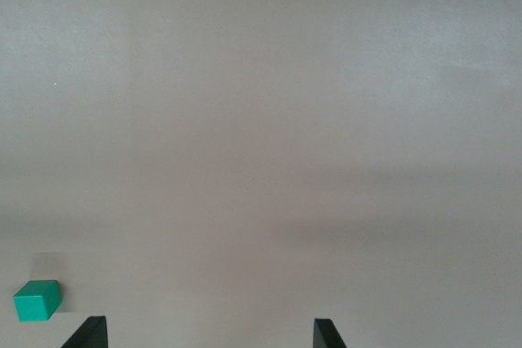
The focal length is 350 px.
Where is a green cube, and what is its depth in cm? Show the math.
Location: (37, 300)
Edges: (37, 280), (37, 321)
Apparent size = 321 - 280 = 41 px
Physical size ~ 6.8 cm
Depth = focal length * physical size / apparent size = 350 * 6.8 / 41 = 58.0 cm
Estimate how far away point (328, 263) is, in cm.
61.7
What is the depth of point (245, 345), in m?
0.66
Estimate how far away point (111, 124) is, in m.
0.53
